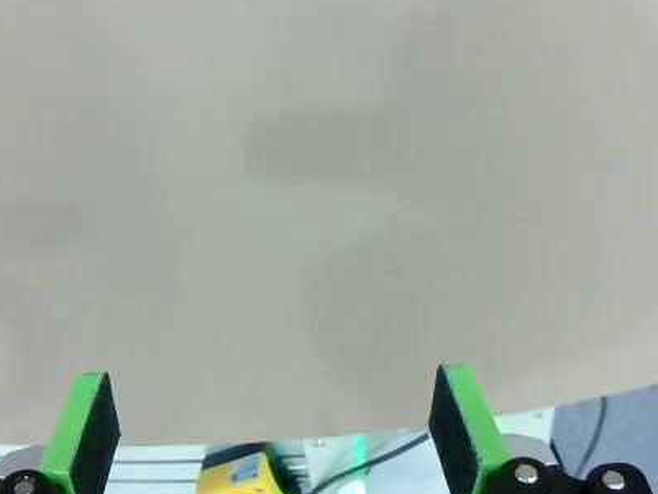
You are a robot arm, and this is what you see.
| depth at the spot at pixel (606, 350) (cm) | 35.2 |
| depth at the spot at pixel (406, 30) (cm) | 26.5 |
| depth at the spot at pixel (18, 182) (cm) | 29.5 |
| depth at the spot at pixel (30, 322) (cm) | 33.7 |
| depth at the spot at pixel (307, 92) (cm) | 27.8 |
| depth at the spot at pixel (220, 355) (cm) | 34.7 |
